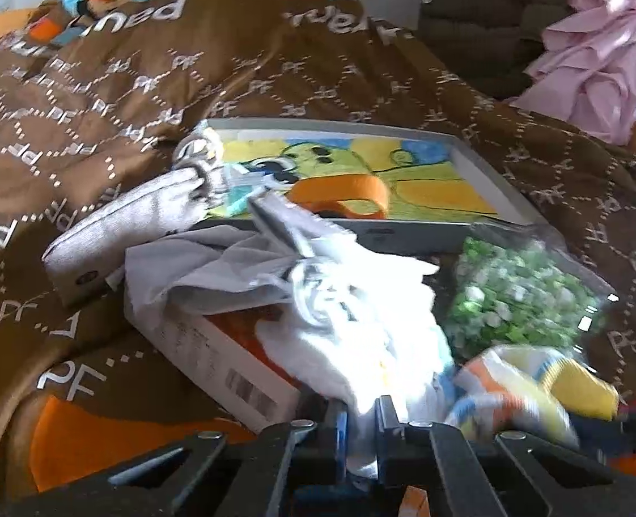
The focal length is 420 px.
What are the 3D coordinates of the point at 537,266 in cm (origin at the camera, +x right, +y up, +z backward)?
(17.8, -0.3, -31.3)

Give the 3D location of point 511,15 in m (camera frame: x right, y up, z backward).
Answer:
(0.384, 0.526, -0.719)

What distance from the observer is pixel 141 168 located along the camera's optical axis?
406mm

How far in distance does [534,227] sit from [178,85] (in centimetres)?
49.2

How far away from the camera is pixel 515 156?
0.540 m

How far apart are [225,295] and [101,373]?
0.285 ft

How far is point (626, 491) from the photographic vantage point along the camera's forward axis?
5.3 centimetres

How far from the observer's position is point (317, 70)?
62.3 cm

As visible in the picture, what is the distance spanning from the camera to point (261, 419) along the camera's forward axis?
19.9cm

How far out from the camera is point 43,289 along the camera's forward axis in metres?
0.243

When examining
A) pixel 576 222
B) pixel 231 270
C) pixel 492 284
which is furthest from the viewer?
pixel 576 222

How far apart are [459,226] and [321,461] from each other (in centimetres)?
29.4

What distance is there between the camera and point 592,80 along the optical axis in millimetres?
520

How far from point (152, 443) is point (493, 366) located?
0.543 feet

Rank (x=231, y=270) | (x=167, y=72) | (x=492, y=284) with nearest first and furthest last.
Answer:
(x=231, y=270) → (x=492, y=284) → (x=167, y=72)

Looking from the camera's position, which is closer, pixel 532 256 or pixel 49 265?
pixel 49 265

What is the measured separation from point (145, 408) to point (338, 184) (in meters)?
0.252

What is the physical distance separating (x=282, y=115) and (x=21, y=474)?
0.534m

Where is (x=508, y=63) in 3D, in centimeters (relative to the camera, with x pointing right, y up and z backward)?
(36.8, 40.4, -72.8)

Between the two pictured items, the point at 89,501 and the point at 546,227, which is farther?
the point at 546,227

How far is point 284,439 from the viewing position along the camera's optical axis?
91mm

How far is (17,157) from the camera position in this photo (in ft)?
1.028

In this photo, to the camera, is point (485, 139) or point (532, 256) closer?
point (532, 256)
